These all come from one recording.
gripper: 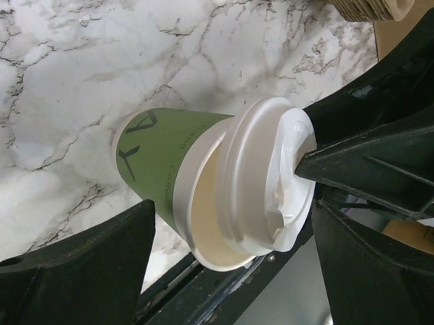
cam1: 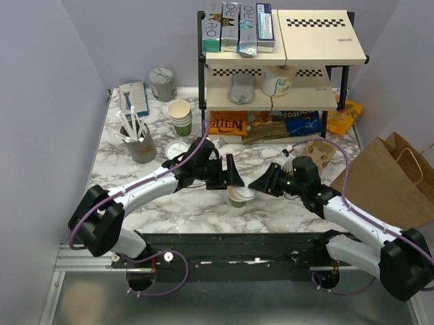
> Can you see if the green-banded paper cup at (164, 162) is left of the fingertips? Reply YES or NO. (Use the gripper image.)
YES
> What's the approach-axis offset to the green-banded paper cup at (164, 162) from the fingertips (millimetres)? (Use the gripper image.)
23 millimeters
